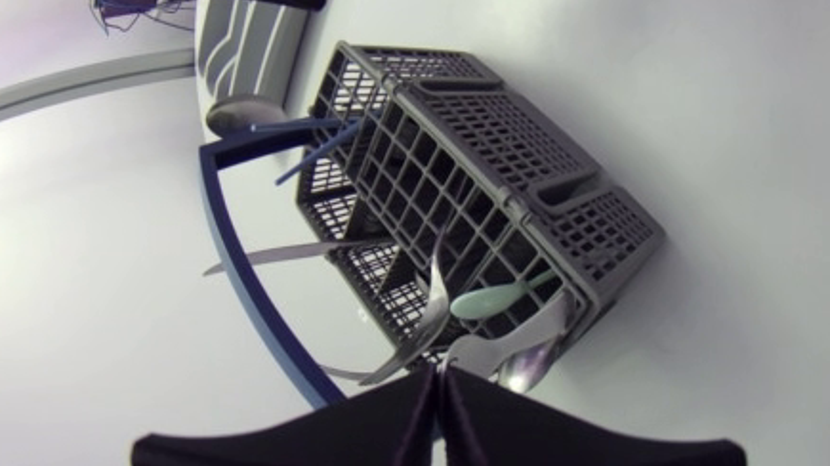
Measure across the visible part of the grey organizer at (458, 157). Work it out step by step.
Actual span ≈ 17.8 cm
Edge pixels: (362, 298), (535, 110)
Span in the image = √((535 − 362)² + (298 − 110)²) = 255 px
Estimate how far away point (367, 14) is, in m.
0.382
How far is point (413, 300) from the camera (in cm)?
31.2
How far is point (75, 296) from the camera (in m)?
0.622
